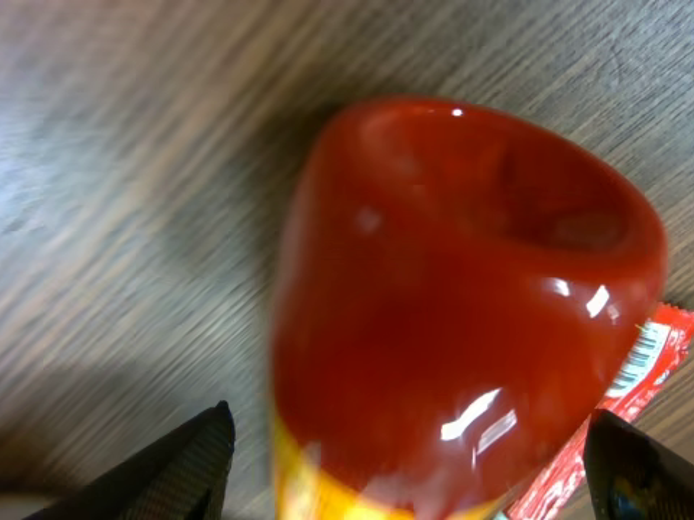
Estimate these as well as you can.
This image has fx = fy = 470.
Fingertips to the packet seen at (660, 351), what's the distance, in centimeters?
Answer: 11
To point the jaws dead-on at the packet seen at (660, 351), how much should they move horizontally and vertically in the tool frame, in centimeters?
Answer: 9 right, then 3 down
